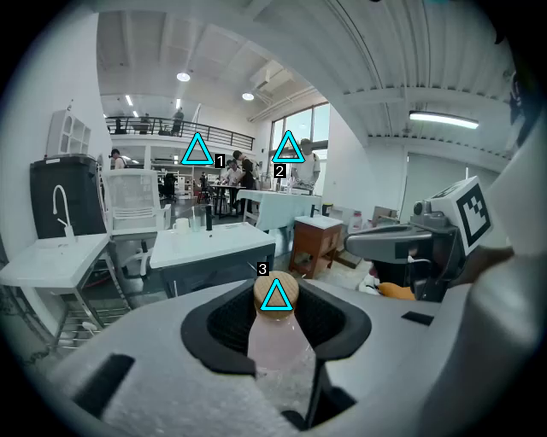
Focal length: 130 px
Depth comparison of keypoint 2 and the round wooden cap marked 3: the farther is keypoint 2.
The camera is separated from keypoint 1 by 4.79 m.
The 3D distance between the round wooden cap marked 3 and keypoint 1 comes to 6.49 m.
